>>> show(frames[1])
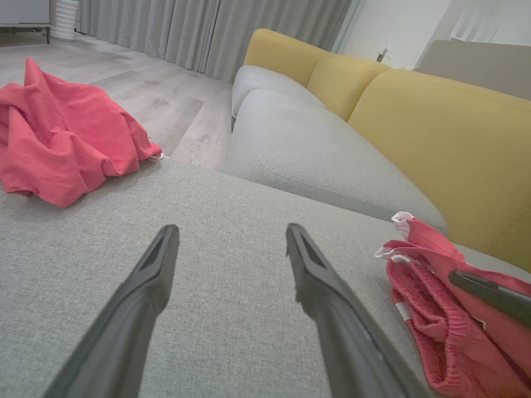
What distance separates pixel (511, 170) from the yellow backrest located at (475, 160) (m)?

0.106 m

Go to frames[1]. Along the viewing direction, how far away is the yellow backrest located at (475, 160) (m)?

0.812 m

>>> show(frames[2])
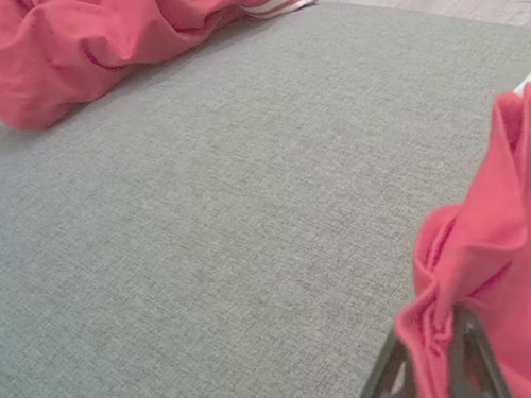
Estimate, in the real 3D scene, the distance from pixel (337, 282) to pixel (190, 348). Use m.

0.062 m

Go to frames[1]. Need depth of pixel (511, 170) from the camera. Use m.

0.713 m

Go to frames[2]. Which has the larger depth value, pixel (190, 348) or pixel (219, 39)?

Pixel (219, 39)

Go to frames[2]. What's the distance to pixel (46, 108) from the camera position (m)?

0.387 m

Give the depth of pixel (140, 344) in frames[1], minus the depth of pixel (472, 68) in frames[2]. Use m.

-0.225 m

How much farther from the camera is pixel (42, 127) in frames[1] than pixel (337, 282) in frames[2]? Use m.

0.050 m

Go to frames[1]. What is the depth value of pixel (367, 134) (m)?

1.403 m

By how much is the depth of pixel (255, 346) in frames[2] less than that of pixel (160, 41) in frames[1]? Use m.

3.035 m

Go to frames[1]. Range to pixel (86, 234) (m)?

0.219 m

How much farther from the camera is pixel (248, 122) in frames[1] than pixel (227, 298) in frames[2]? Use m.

0.773 m

